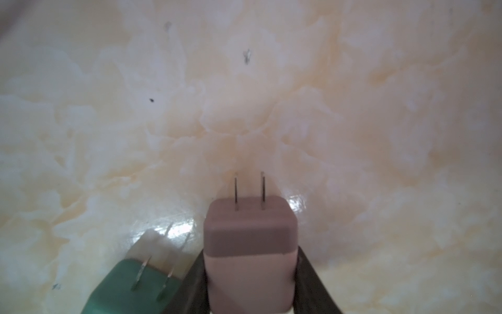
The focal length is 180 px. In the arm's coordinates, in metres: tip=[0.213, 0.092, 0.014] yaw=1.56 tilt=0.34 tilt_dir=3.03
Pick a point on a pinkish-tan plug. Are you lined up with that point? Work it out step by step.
Pinkish-tan plug: at (249, 231)
Spot straight below the gripper: (250, 258)
Error right in the image ~ -0.001 m
Error up in the image ~ 0.025 m
Image right, in the arm's axes = (cos(yaw), sin(yaw)) = (cos(1.56), sin(1.56)) = (0.011, 1.000)
Image up, in the arm's axes = (-sin(yaw), cos(yaw)) = (-1.000, 0.011)
Move = error right * image right + error up * image up = -0.001 * (0.011, 1.000) + 0.025 * (-1.000, 0.011) = (-0.025, -0.001) m
New position = tip + move = (0.213, 0.092) + (-0.025, -0.001) = (0.188, 0.091) m
Distance to move = sqrt((-0.025)**2 + (-0.001)**2) = 0.025 m
Lined up (within 0.02 m)? 0.025 >= 0.02, so no
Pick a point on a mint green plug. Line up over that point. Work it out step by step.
Mint green plug: at (127, 287)
Spot straight below the gripper: (250, 258)
Error right in the image ~ -0.060 m
Error up in the image ~ -0.008 m
Image right, in the arm's axes = (cos(yaw), sin(yaw)) = (cos(1.56), sin(1.56)) = (0.011, 1.000)
Image up, in the arm's axes = (-sin(yaw), cos(yaw)) = (-1.000, 0.011)
Move = error right * image right + error up * image up = -0.060 * (0.011, 1.000) + (-0.008) * (-1.000, 0.011) = (0.007, -0.060) m
New position = tip + move = (0.213, 0.092) + (0.007, -0.060) = (0.220, 0.032) m
Distance to move = sqrt(0.007**2 + (-0.060)**2) = 0.060 m
Lined up already (within 0.02 m)? 0.060 >= 0.02, so no
